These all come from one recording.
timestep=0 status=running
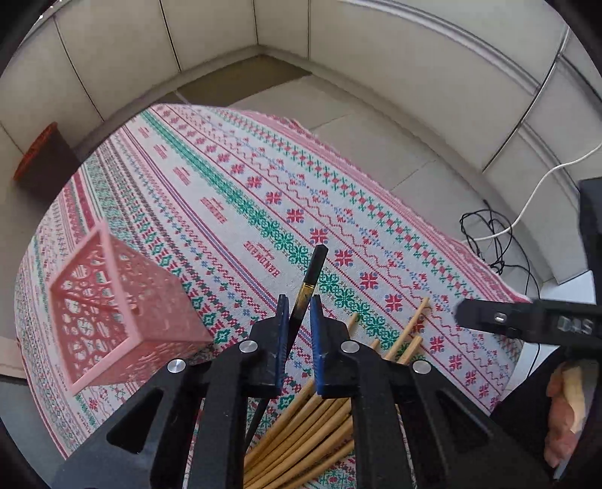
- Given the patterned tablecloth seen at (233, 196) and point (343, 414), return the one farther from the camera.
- The patterned tablecloth seen at (233, 196).
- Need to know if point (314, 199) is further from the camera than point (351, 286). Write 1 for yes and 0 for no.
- 1
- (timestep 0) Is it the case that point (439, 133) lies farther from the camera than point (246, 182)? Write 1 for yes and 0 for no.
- 1
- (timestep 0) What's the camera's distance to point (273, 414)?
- ~6.0 inches.
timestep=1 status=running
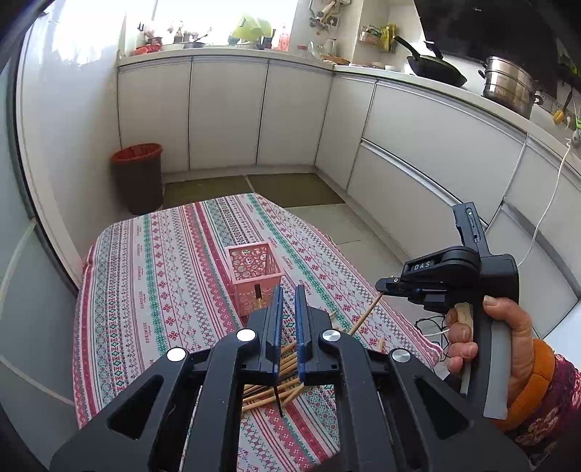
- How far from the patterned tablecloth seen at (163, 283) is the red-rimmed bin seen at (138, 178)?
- ~27.5 inches.
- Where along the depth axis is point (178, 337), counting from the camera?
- ~12.1 inches.
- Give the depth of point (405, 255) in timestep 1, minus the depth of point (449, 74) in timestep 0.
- 20.6 inches.
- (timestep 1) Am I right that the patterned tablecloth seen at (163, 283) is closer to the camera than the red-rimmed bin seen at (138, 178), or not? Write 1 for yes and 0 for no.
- 1
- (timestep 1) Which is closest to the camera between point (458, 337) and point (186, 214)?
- Point (458, 337).
